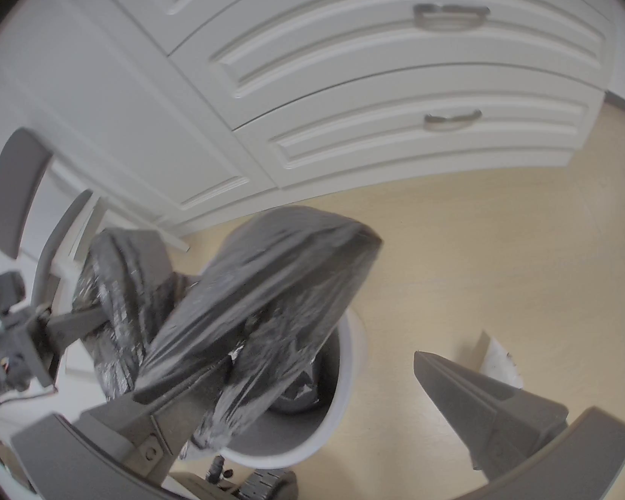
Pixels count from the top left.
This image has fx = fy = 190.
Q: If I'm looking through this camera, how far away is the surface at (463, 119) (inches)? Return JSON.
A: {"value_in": 10}
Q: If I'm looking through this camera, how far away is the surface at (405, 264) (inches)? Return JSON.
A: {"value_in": 14}
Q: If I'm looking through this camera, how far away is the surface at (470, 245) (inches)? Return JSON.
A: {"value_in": 13}
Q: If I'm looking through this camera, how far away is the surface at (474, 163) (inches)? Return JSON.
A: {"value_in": 14}
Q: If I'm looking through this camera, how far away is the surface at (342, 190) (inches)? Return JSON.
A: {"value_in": 20}
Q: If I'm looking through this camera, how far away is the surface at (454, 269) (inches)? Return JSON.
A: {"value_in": 13}
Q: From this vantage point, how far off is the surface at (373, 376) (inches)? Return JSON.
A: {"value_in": 12}
